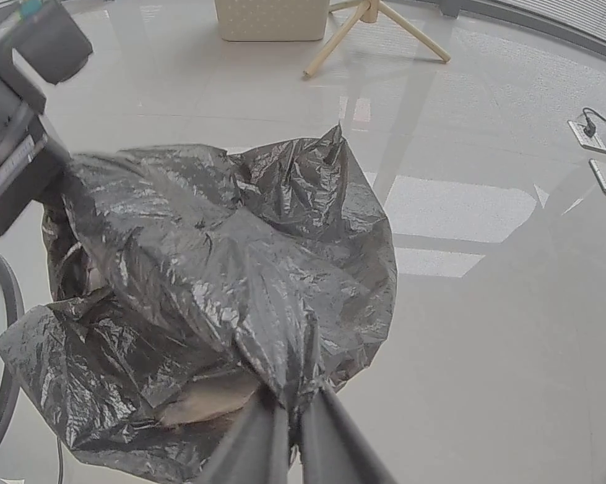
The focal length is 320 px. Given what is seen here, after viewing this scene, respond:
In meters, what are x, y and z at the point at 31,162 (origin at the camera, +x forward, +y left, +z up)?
(0.099, 0.107, 0.029)

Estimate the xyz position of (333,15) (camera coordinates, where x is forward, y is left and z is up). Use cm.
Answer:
(96.0, -11.6, 79.1)

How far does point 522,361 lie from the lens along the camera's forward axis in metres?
0.447

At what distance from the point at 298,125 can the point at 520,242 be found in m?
0.517

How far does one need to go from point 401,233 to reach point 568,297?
1.155 feet

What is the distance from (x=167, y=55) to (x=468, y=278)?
962 millimetres

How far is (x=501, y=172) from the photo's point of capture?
636 millimetres

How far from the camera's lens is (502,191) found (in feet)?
2.005

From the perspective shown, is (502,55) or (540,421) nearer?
(540,421)

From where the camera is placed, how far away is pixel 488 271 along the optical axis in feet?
1.711

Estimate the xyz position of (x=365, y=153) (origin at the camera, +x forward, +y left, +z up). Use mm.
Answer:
(642, -131, 182)

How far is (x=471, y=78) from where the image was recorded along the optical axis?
2.670 ft

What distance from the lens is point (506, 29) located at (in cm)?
103.7

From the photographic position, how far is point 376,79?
772 mm

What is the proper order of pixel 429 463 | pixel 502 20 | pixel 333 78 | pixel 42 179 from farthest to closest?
pixel 502 20, pixel 333 78, pixel 429 463, pixel 42 179

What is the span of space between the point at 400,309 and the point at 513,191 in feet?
1.267

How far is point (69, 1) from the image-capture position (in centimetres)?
107.3

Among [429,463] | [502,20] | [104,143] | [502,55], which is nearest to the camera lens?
[429,463]

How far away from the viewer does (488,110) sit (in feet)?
2.445

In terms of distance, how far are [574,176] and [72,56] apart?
959 millimetres

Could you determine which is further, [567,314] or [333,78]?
[333,78]

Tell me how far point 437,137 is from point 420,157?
0.287 ft
